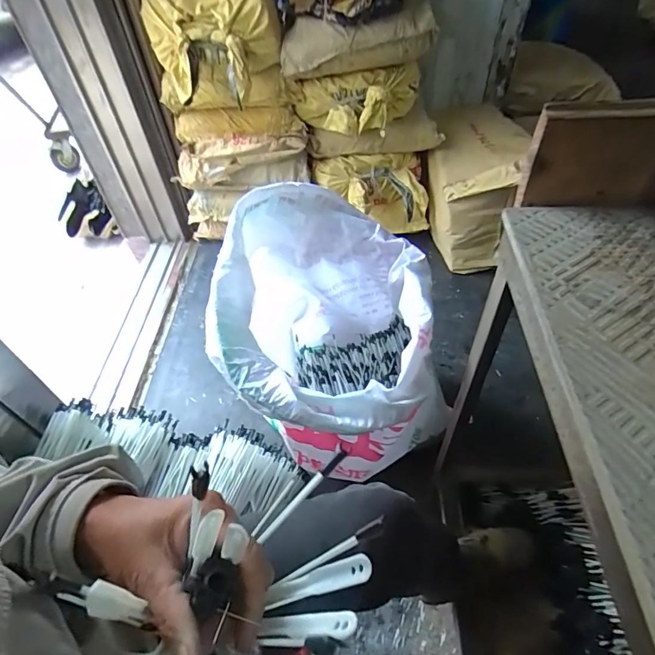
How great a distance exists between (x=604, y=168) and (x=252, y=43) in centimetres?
115.0

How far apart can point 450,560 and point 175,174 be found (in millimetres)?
1467

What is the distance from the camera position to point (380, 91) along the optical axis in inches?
51.55

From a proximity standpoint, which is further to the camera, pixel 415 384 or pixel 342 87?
pixel 342 87

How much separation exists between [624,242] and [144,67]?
1.471 metres

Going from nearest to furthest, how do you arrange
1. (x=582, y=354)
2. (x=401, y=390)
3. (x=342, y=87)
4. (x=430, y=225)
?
(x=582, y=354)
(x=401, y=390)
(x=342, y=87)
(x=430, y=225)

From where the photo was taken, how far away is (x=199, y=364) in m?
1.359

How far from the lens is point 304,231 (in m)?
0.817

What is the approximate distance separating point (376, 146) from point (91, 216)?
1263 mm

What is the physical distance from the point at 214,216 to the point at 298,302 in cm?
72.3

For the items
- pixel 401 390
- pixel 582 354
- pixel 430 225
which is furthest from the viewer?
pixel 430 225

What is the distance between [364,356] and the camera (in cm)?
116.5

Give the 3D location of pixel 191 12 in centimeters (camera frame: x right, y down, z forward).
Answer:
(-38.6, -89.3, 124.3)

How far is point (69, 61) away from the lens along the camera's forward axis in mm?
1316

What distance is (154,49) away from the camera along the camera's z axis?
1.328 meters

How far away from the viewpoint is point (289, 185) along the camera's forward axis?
724 millimetres

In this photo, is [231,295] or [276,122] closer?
[231,295]

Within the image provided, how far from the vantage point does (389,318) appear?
1136 mm

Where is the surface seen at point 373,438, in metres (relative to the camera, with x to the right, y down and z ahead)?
(0.082, 0.199, 0.785)

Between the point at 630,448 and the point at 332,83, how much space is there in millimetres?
1395

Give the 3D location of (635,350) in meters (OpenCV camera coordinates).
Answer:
(0.234, 0.017, 0.333)

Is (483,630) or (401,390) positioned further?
(483,630)

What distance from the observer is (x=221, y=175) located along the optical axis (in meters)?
1.523
